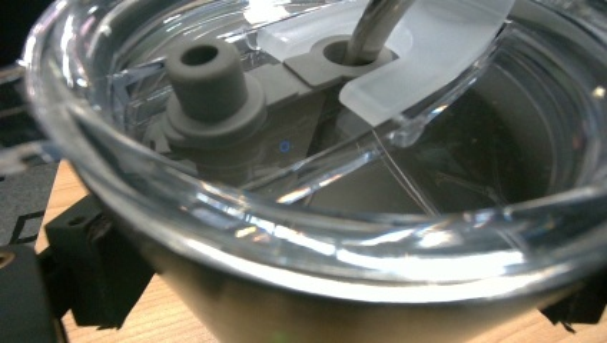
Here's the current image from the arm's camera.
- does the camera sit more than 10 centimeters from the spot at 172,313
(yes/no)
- yes
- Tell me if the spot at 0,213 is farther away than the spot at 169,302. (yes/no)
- yes
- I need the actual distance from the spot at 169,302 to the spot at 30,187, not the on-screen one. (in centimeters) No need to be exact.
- 112 centimeters
